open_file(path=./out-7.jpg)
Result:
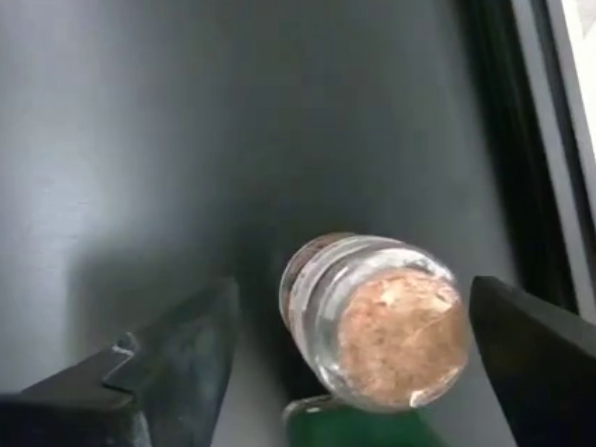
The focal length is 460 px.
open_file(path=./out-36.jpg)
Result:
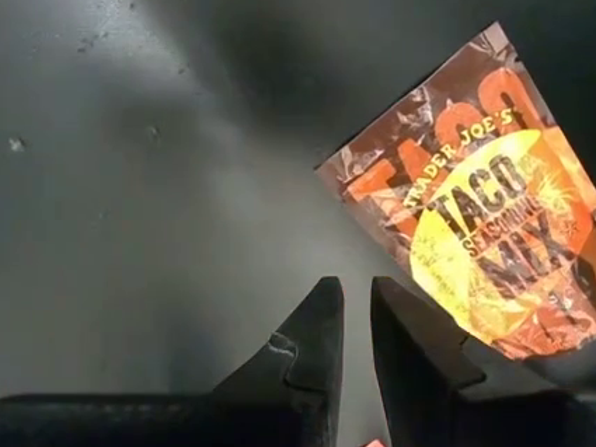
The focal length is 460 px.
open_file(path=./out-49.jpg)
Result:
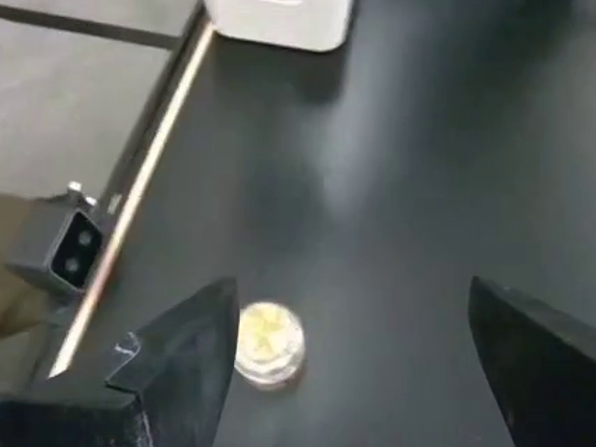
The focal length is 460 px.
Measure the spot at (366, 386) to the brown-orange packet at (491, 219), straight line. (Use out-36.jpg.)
approximately 10.1 cm
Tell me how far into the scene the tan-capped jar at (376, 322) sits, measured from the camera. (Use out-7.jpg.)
approximately 10.0 cm
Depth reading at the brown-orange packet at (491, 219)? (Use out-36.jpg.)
approximately 18.4 cm
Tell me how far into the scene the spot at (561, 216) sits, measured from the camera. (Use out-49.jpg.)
approximately 32.8 cm
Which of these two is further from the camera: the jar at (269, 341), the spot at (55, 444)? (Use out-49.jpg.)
the jar at (269, 341)
